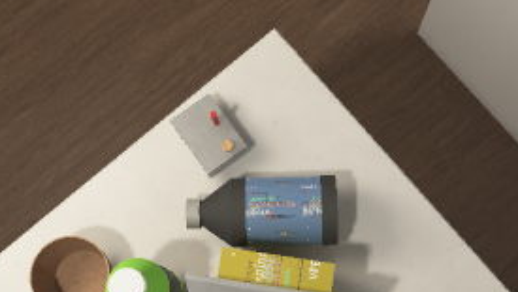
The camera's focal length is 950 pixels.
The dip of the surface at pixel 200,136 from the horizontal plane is 0°.
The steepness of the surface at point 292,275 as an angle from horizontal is 0°.
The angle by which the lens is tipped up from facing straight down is 11°.
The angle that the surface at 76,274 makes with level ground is 0°.
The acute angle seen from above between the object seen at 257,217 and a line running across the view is 1°.
